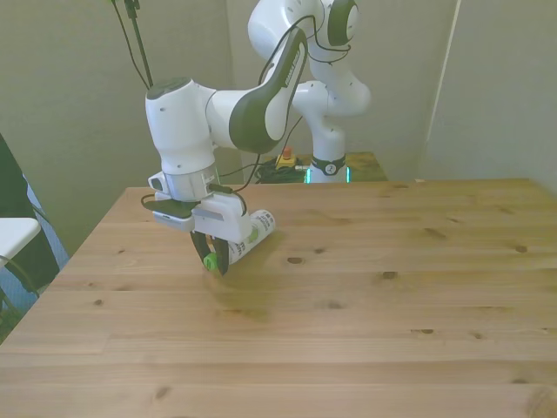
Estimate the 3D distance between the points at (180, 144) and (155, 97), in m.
0.07
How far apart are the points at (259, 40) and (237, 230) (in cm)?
35.8
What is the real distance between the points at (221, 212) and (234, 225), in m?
0.03
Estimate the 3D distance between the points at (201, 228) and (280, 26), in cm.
38.2
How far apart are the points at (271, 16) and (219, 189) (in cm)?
33.2
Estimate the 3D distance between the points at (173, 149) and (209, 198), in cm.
9.4
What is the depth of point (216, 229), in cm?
57.3
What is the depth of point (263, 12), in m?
0.62
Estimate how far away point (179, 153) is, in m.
0.51
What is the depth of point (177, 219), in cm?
62.9
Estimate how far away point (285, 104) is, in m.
0.55
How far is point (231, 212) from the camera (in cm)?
53.2
